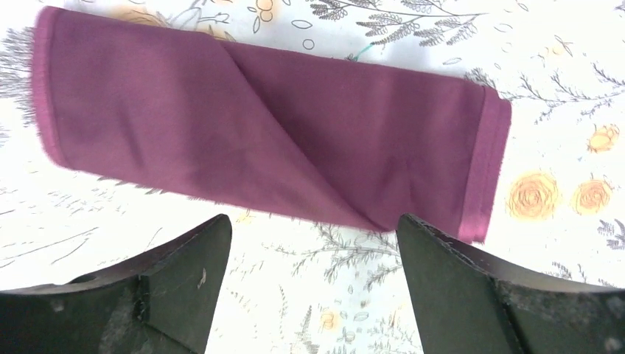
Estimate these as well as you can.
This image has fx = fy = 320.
[request] Left or right of the gripper: the cloth at column 187, row 113?
[reply] left
[request] If we only count the gripper's forward direction, how far is the cloth at column 187, row 113 from the fingertips (centimetres)? Digits only.
[reply] 5.6
